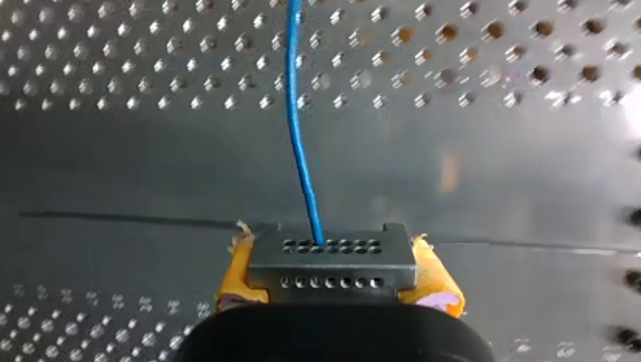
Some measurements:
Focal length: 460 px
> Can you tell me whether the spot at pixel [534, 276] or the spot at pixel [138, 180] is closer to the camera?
spot at pixel [534, 276]
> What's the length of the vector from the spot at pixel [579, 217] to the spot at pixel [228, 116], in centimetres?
18
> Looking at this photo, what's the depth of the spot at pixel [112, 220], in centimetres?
29
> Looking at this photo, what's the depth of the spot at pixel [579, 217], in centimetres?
21
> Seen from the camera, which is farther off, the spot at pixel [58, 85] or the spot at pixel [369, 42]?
spot at pixel [58, 85]
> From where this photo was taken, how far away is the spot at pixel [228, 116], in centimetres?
25
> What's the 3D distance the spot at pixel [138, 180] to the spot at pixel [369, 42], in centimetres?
15
